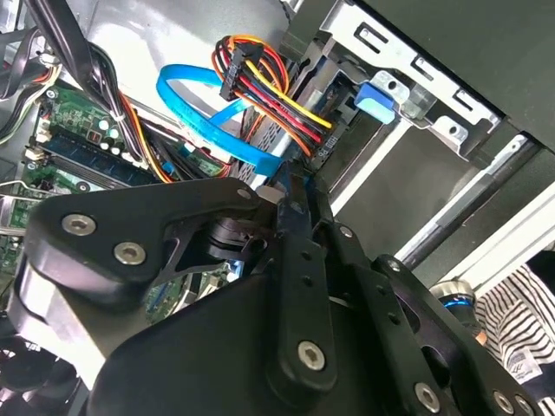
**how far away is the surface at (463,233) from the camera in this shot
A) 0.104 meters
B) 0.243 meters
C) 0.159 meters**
C

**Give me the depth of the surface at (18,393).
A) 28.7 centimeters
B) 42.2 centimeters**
A

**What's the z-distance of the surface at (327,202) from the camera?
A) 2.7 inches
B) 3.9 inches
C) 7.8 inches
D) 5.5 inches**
D

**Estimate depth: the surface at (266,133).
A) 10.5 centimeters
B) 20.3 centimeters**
B

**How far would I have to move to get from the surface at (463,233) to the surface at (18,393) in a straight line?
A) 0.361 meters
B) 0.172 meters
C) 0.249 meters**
A

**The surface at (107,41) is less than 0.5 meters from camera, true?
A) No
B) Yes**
B

